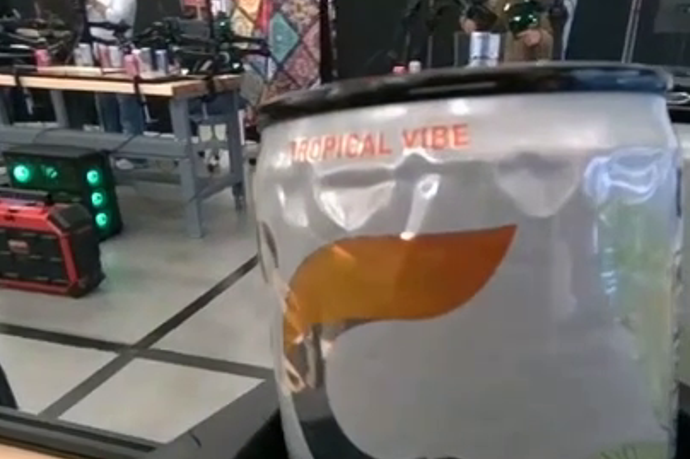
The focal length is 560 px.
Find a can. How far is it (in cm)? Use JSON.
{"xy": [467, 236], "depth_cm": 6.0}
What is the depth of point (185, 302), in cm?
239.8
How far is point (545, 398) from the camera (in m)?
0.065
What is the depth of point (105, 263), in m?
2.726
